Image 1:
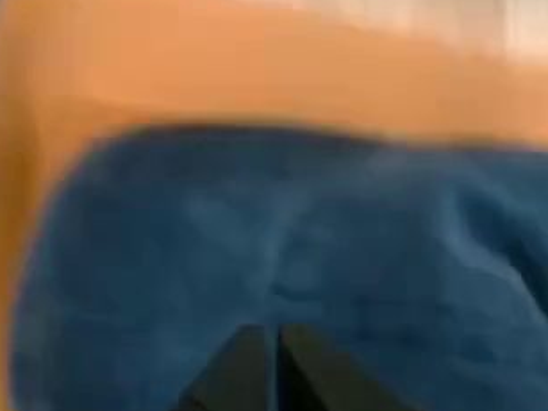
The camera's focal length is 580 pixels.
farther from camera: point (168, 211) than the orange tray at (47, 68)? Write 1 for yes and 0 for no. 0
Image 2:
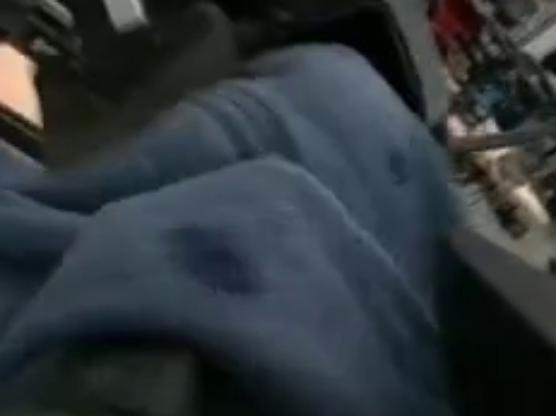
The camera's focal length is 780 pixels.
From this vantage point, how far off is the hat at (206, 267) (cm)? 9.0
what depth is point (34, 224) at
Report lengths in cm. 11.6
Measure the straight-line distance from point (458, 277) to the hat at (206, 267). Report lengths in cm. 3.0
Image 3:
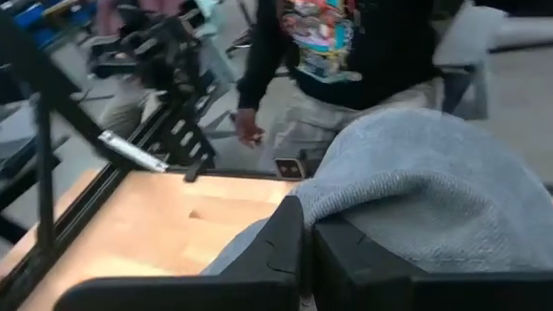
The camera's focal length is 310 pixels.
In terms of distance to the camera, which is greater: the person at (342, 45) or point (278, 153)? point (278, 153)
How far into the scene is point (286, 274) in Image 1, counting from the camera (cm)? 16.9
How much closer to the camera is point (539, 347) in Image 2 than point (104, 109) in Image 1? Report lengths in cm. 14.0
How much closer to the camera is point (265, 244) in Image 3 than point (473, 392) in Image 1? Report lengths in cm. 9.0
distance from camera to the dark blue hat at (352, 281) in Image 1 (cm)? 16.9
